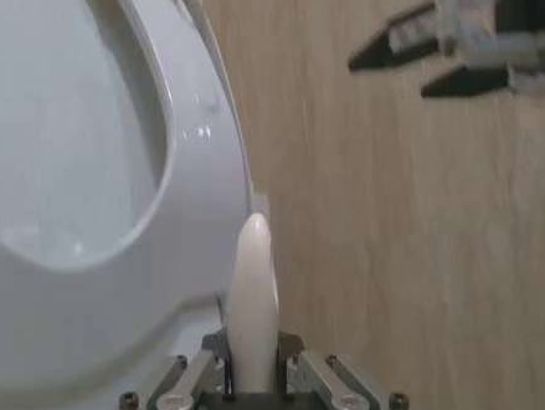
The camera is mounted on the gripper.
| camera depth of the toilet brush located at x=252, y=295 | 17.8 cm. |
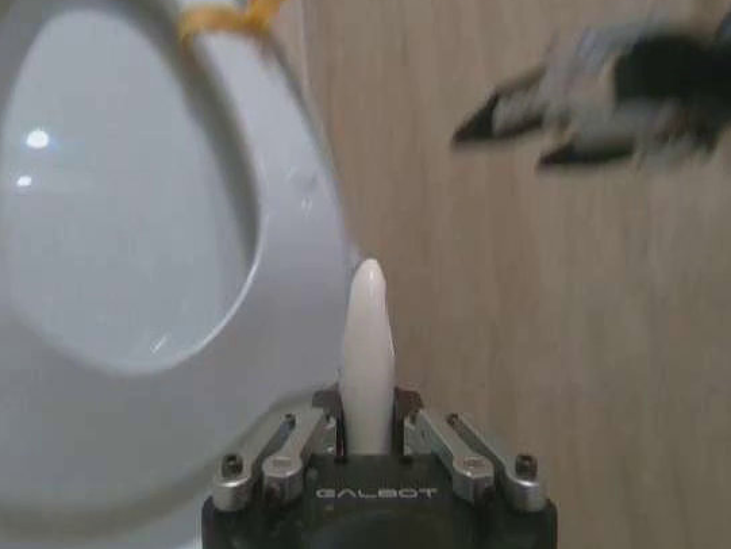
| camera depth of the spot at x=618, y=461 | 49.4 cm. |
